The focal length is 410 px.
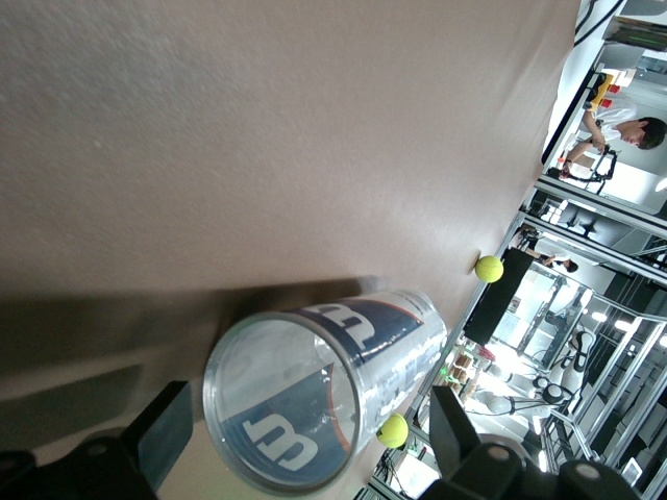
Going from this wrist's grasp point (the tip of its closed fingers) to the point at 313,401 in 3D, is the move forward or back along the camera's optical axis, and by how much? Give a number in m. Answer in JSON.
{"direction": "forward", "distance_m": 0.040}

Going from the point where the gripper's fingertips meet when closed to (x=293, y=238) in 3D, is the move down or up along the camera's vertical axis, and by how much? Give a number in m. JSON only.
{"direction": "up", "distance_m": 0.070}

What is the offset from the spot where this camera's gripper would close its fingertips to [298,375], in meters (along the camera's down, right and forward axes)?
(0.000, -0.009, 0.042)

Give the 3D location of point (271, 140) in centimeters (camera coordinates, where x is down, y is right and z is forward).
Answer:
(-4.1, -2.3, 14.5)

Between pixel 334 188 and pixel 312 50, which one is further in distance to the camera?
pixel 334 188

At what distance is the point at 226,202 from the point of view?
14.1 centimetres

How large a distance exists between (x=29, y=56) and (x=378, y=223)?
0.731 feet

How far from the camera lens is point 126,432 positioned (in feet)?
0.39

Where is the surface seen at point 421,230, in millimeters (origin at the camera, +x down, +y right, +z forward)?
(-23, 82, 390)

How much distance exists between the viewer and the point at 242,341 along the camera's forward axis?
178 millimetres

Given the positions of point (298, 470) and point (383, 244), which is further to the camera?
point (383, 244)

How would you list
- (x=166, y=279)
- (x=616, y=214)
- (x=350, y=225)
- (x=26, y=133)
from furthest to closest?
(x=616, y=214) > (x=350, y=225) > (x=166, y=279) > (x=26, y=133)

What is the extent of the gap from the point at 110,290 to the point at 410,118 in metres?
0.19

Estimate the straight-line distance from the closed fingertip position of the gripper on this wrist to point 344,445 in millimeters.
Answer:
32

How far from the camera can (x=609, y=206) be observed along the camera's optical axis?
1.26 meters

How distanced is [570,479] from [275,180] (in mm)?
130

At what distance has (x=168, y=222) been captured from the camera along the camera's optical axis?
0.401 ft

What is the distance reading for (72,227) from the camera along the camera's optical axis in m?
0.10

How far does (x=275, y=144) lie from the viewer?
0.485 feet

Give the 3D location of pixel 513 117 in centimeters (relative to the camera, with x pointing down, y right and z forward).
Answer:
(-17.9, 23.0, 52.4)

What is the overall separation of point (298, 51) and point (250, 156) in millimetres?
39

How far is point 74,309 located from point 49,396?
0.03 metres

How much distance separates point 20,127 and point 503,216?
1101 mm

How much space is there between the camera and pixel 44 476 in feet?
0.34

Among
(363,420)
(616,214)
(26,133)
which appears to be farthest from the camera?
(616,214)

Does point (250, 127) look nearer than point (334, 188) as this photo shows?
Yes

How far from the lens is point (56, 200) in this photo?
0.09 metres
